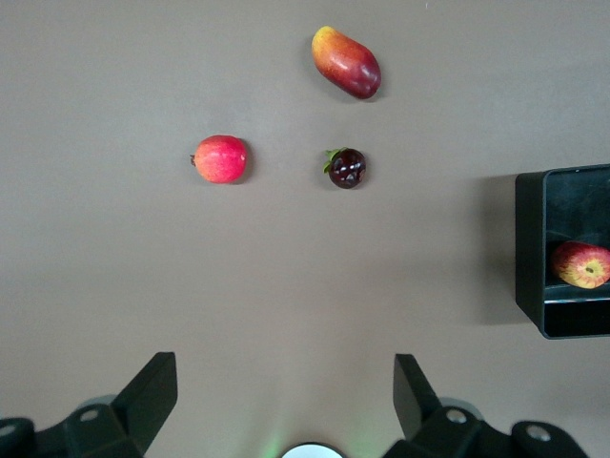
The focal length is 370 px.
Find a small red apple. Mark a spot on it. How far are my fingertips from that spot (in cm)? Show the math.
Where the fingertips would meet: at (284, 372), depth ≈ 16.4 cm
Small red apple: at (219, 157), depth ≈ 54.8 cm
Forward = object depth − fingertip depth = 54.8 − 16.4 = 38.4 cm
Right of the fingertips ≈ -12.1 cm
Down from the fingertips ≈ -17.4 cm
Straight-line distance = √(forward² + right² + down²) = √(38.4² + (-12.1)² + (-17.4)²) = 43.9 cm
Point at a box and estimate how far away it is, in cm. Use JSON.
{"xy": [562, 204], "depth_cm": 58.5}
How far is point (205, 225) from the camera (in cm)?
63.8
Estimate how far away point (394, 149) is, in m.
0.590
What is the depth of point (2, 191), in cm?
65.8
